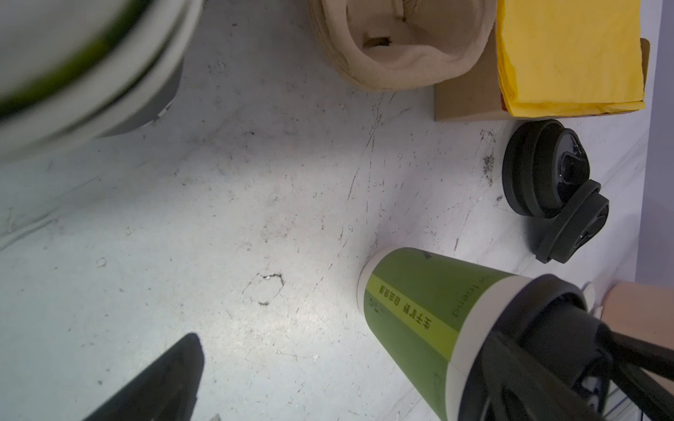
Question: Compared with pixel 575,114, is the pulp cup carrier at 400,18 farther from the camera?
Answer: nope

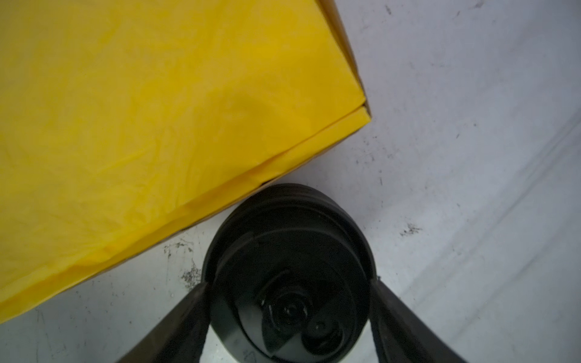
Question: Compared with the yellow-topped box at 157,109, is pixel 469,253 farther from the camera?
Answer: yep

